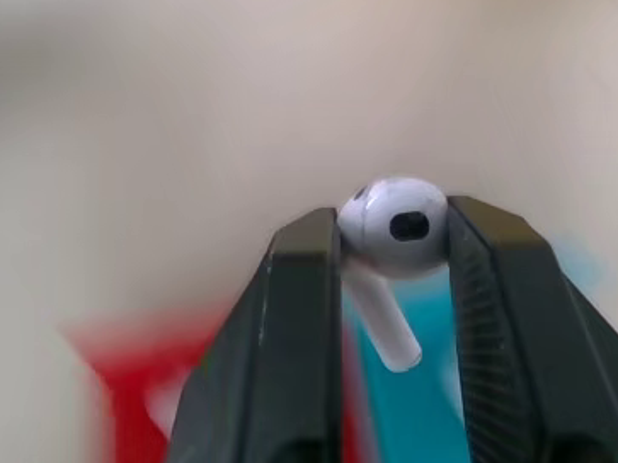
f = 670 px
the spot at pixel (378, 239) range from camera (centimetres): 10
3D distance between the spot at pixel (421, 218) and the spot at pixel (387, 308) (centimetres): 2
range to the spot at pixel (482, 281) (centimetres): 7
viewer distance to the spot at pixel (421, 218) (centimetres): 10
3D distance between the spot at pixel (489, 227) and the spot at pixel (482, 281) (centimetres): 1
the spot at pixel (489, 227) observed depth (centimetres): 8
